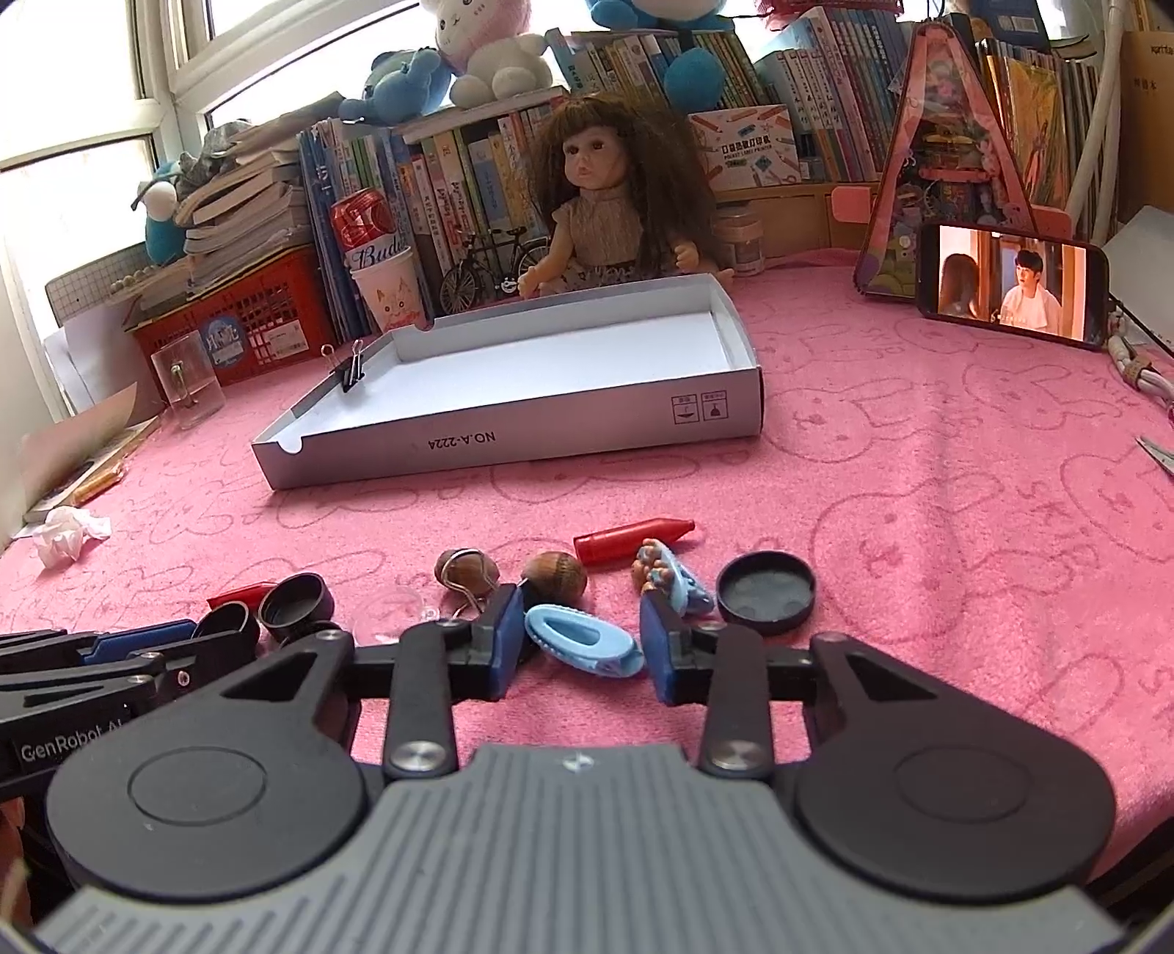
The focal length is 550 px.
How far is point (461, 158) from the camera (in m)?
0.583
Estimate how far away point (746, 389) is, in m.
0.247
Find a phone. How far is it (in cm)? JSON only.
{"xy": [1015, 283], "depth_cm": 29.8}
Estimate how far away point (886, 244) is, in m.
0.379
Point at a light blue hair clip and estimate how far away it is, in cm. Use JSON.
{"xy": [582, 641], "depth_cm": 15.7}
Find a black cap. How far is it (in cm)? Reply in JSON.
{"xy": [765, 590], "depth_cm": 17.1}
